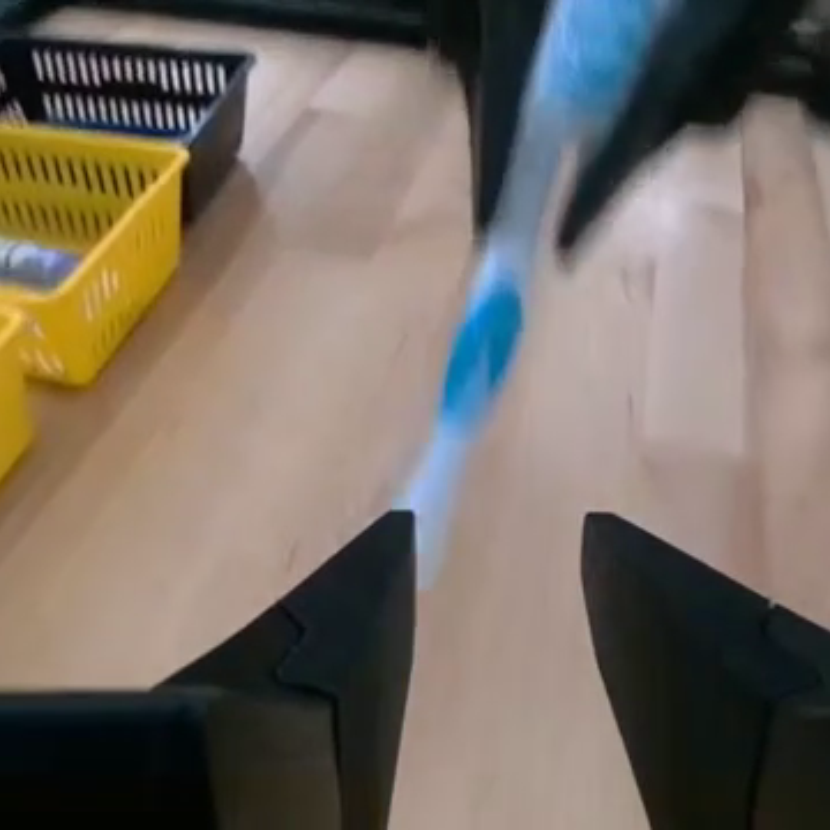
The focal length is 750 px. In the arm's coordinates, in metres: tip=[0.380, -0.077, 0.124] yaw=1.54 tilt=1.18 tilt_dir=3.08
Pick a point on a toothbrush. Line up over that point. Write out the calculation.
Toothbrush: at (600, 65)
Where the gripper would land: below the image
Error right in the image ≈ 0.019 m
Error up in the image ≈ 0.088 m
Image right, in the arm's axes = (cos(yaw), sin(yaw)) = (cos(1.54), sin(1.54)) = (0.031, 1.000)
Image up, in the arm's axes = (-sin(yaw), cos(yaw)) = (-1.000, 0.031)
Move = error right * image right + error up * image up = 0.019 * (0.031, 1.000) + 0.088 * (-1.000, 0.031) = (-0.087, 0.022) m
Target = tip + move = (0.380, -0.077) + (-0.087, 0.022) = (0.293, -0.055) m
Length of the move = sqrt((-0.087)^2 + 0.022^2) = 0.090 m
Lined up to begin with (within 0.02 m)? 0.090 >= 0.02, so no
